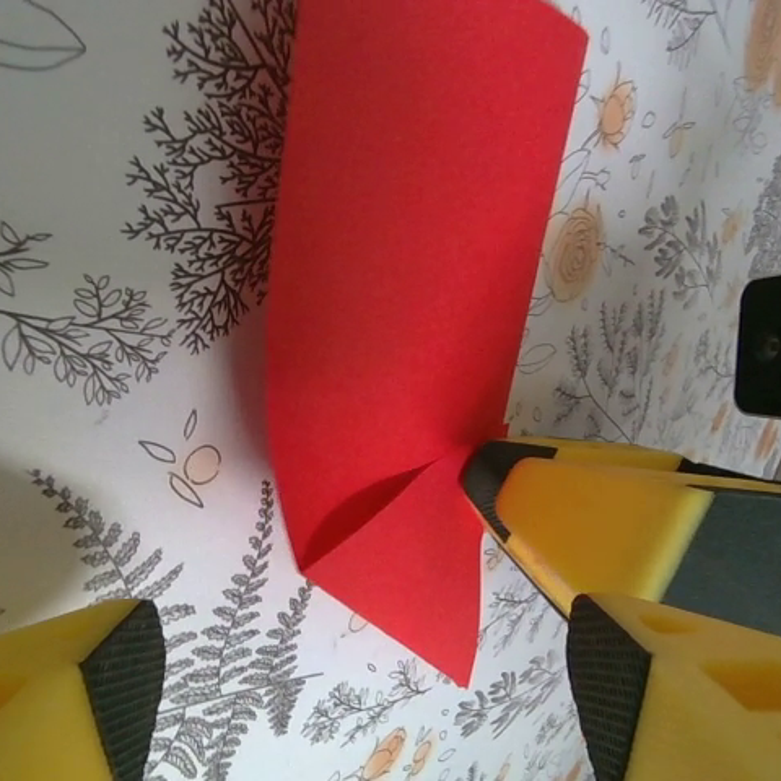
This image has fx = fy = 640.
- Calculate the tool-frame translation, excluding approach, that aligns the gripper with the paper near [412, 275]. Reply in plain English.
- To line the gripper up with the paper near [412, 275] in its own frame, it should move 9 millimetres right and 39 millimetres up.
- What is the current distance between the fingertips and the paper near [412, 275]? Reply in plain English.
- The straight-line distance between the gripper tips and the paper near [412, 275] is 63 millimetres.
